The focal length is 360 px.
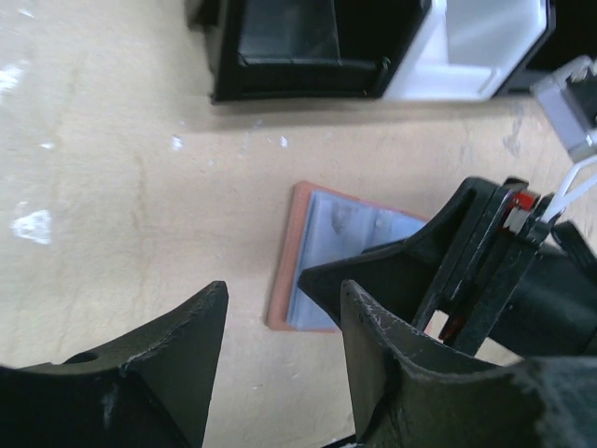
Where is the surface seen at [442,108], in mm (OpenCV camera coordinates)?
(126, -107, 325)

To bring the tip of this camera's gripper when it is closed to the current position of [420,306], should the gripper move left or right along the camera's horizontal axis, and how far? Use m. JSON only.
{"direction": "right", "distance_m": 0.059}

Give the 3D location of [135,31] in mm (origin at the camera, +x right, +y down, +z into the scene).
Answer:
(-93, -109, 200)

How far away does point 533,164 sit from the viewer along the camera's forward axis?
401 millimetres

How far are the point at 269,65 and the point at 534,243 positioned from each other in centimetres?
15.2

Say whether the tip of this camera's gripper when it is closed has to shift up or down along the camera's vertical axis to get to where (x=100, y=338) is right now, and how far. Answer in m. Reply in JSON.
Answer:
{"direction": "down", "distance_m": 0.037}

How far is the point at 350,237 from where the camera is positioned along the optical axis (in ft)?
0.893

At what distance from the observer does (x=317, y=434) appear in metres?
0.276

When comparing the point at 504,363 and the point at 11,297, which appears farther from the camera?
the point at 504,363

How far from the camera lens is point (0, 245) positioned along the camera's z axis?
0.175 m

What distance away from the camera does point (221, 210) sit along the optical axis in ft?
0.753

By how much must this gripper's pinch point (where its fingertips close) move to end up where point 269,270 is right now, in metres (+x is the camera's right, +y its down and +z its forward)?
(-0.015, 0.004, 0.100)

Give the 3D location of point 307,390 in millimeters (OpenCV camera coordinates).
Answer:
(3, 122, 269)

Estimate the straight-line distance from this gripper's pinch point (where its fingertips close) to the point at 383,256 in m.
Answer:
0.056

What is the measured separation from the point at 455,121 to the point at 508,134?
0.277 feet

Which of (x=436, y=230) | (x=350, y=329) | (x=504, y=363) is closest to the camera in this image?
(x=350, y=329)

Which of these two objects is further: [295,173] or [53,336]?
[295,173]

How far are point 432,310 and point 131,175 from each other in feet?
0.563

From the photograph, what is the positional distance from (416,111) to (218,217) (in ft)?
0.635

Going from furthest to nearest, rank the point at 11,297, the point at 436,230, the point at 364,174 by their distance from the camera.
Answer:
the point at 364,174, the point at 11,297, the point at 436,230

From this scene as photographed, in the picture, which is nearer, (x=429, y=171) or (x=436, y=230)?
(x=436, y=230)

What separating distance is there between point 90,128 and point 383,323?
0.183 m

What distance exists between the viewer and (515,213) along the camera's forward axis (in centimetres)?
14.7

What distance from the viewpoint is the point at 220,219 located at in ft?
0.753

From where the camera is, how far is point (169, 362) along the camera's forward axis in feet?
0.259

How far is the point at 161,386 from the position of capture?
75 millimetres

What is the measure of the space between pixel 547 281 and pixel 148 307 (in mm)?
206
